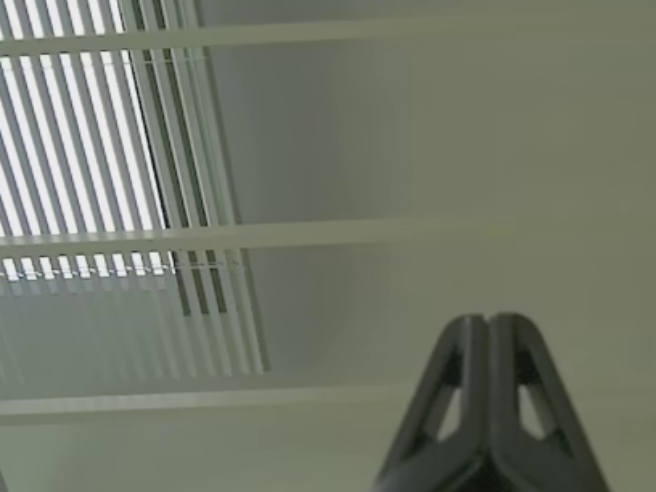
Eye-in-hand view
When you look at this picture and think about how far things are from the camera, which would you say is nearer, the surface at [595, 182] or the surface at [16, 356]?
Answer:
surface at [595, 182]
How far is the surface at [309, 217] from where the picture was taken? [cm] Just the number.
Answer:
108.1
Which one is less deep in the scene, the surface at [608, 417] or the surface at [235, 341]?
Answer:
surface at [608, 417]
quick q: the surface at [629, 447] under 200 cm from the cam? Return a boolean.
Answer:
True
What distance separates the surface at [235, 341] from the surface at [270, 188]? [cm] Just the number.
Answer:
22.1
Depth to the surface at [270, 188], please. [cm] Just the number.
Answer:
107.8
how far the surface at [16, 356] from the surface at [608, 417]
[cm] Just the number.
Answer:
83.0
